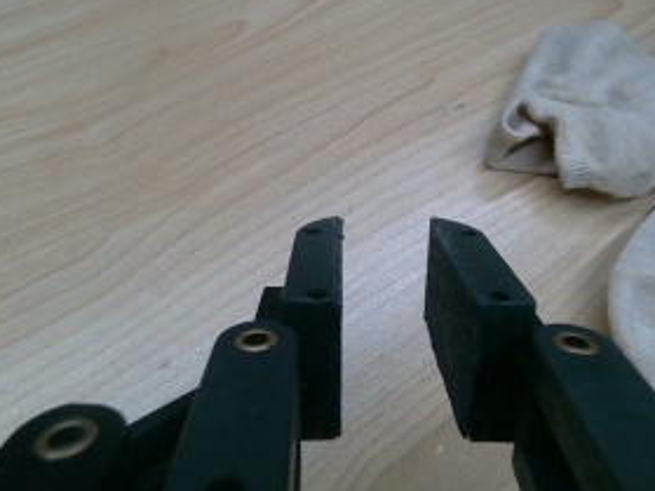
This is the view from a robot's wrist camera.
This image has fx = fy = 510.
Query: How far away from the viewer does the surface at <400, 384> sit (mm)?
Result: 156
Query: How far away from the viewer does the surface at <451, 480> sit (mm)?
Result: 141
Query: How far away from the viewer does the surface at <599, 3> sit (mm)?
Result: 270
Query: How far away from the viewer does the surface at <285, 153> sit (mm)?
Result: 210
